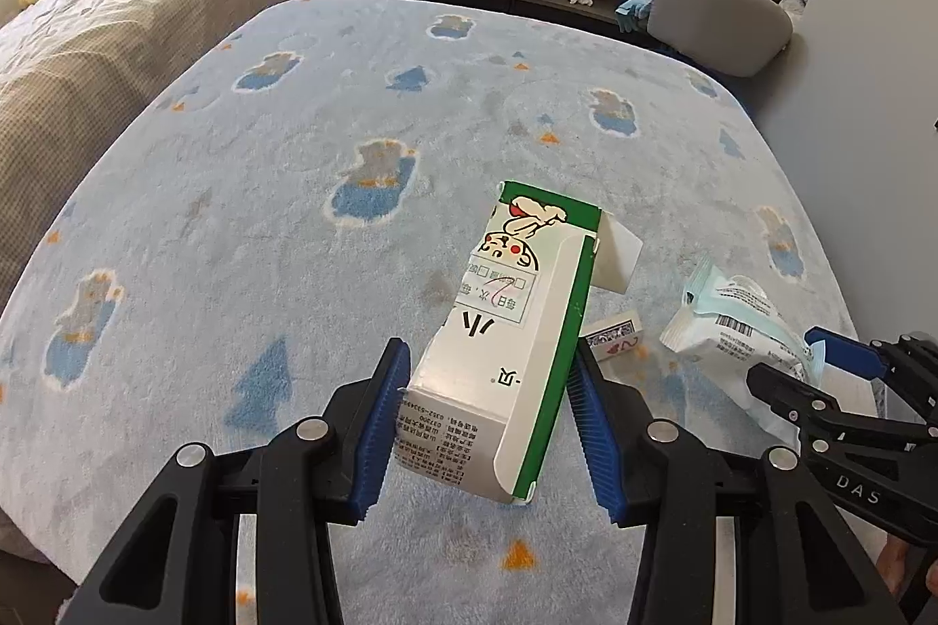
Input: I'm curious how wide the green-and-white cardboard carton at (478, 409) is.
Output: I'd estimate 3.5 centimeters.
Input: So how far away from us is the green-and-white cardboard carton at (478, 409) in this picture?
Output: The camera is 9.8 centimeters from the green-and-white cardboard carton at (478, 409).
